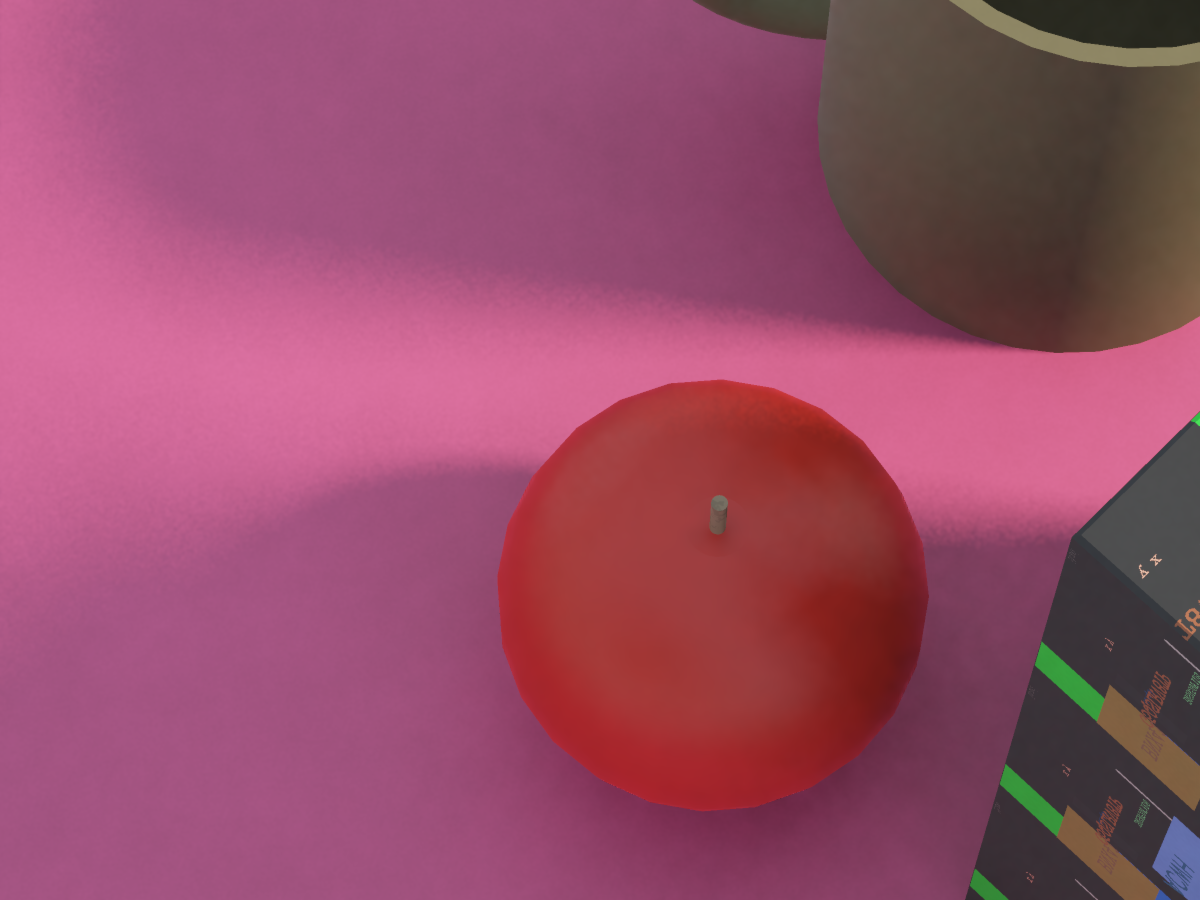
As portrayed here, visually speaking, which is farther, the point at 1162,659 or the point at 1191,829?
the point at 1191,829

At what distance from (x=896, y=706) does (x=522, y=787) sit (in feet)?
0.22

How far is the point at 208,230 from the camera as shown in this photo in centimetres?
76.2

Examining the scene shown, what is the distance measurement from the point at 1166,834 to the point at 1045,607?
12.8 centimetres

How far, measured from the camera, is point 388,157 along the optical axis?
0.77 metres

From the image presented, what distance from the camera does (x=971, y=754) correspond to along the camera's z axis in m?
0.73

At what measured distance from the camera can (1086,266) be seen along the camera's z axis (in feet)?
2.36

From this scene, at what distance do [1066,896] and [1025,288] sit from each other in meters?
0.11

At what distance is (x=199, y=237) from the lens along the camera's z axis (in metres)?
0.76

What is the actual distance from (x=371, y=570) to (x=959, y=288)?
0.11 metres

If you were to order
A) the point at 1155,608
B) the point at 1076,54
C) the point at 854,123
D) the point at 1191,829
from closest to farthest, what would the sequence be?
the point at 1155,608 → the point at 1191,829 → the point at 1076,54 → the point at 854,123

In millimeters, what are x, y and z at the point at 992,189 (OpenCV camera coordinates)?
(62, -41, 702)

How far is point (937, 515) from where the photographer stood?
29.28 inches

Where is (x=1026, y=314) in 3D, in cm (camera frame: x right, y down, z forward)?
(7.1, -2.2, 74.1)

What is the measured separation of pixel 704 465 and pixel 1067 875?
3.27 inches

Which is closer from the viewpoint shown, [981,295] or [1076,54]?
[1076,54]

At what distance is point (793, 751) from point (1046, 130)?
0.10 metres

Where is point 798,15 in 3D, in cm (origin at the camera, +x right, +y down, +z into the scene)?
(3.3, -7.2, 74.5)

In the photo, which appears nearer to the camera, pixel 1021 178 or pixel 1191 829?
pixel 1191 829

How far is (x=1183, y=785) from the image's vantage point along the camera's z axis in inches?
23.33

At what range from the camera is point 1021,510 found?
74.4cm

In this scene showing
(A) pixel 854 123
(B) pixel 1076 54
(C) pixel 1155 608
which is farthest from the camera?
(A) pixel 854 123

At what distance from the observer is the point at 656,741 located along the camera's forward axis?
68.1 centimetres
